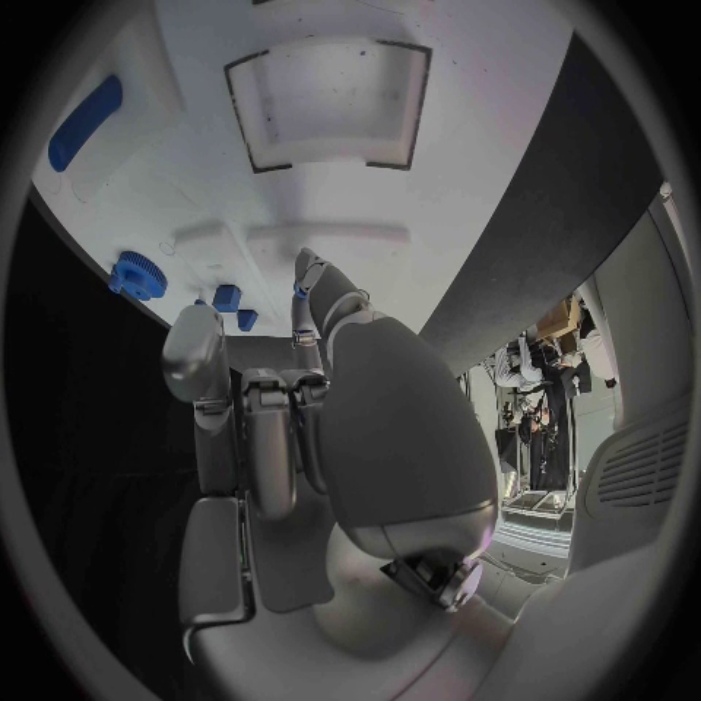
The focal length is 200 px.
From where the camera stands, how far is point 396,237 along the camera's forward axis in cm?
11.4

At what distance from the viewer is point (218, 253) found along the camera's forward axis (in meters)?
0.124

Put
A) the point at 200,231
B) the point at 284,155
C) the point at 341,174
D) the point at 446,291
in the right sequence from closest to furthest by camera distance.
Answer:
the point at 284,155 → the point at 341,174 → the point at 200,231 → the point at 446,291

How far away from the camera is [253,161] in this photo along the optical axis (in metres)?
0.062

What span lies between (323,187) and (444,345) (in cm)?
25.3

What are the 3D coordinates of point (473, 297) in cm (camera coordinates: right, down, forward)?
(12.9, -4.3, 17.1)

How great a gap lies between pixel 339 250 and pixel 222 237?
85 millimetres

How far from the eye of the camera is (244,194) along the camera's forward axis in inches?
3.62

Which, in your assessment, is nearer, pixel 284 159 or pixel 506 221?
pixel 284 159

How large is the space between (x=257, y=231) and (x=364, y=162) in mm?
83

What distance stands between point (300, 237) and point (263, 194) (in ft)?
0.104

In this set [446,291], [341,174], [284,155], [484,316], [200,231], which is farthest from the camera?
[484,316]

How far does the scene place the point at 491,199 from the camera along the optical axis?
3.29 inches

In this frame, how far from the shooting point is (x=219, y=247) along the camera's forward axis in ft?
0.395

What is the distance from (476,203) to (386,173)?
0.057 m

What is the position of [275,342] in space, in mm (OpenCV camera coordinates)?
(-112, -10, 293)

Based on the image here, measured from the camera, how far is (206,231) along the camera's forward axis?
0.354 ft

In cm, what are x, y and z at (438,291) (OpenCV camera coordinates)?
(8.4, -4.3, 16.3)

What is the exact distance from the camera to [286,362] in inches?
15.17

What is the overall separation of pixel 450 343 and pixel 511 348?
2.521m

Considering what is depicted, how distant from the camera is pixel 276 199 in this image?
0.318ft

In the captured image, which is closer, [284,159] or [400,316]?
[284,159]
